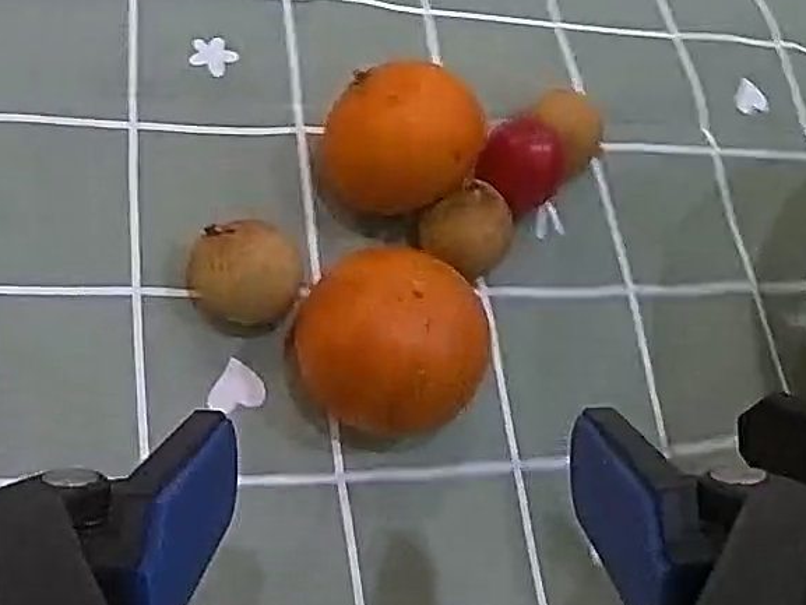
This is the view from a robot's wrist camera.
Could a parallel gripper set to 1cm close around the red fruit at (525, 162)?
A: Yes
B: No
B
